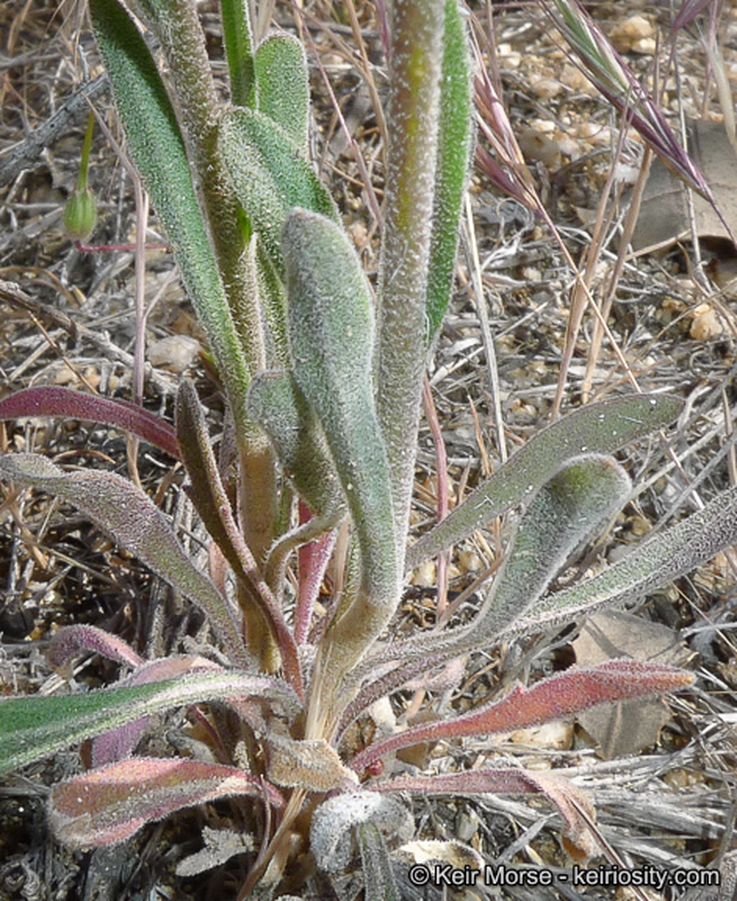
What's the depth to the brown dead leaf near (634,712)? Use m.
0.204 metres.
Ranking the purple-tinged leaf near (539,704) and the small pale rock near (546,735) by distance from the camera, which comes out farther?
The small pale rock.
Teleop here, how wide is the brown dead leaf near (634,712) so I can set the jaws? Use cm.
1.5 centimetres.
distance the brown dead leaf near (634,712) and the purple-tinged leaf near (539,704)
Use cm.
4.0 centimetres.
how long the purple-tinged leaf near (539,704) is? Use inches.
1.6 inches.
